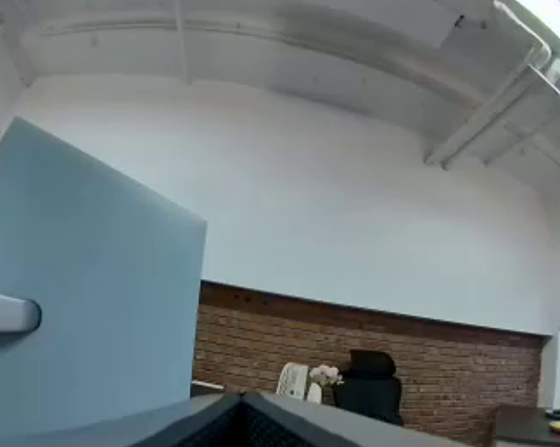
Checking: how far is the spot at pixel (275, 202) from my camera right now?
~1.74m
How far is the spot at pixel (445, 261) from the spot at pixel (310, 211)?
~1.13m
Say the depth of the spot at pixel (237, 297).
~1.59m
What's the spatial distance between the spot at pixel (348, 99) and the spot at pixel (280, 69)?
~0.60m
